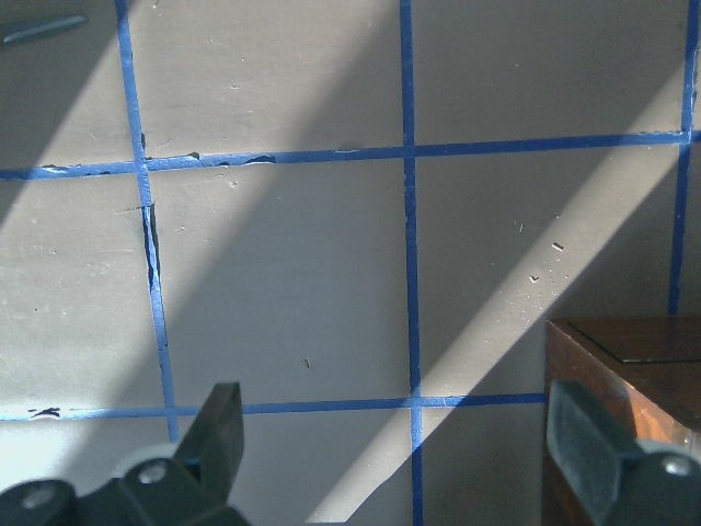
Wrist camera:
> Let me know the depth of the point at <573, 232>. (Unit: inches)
17.5 inches.
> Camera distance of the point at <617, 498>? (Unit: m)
0.096 meters.
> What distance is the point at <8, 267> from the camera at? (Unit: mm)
453 millimeters.
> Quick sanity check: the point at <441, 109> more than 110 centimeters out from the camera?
No.
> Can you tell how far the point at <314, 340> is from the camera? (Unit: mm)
461 millimeters.
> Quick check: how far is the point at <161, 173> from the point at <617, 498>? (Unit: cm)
42.4 centimeters.
